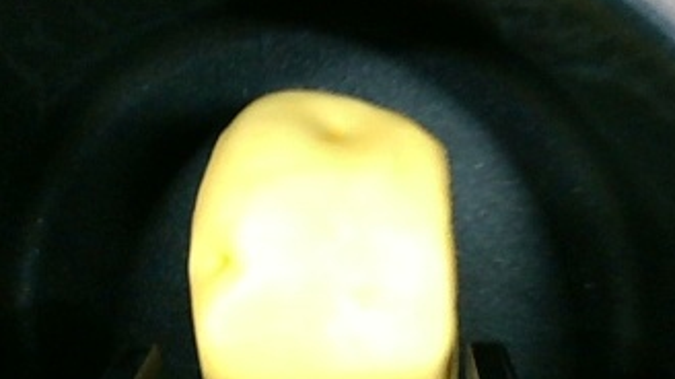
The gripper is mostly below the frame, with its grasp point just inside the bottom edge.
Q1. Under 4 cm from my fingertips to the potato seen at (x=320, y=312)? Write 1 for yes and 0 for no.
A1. 1

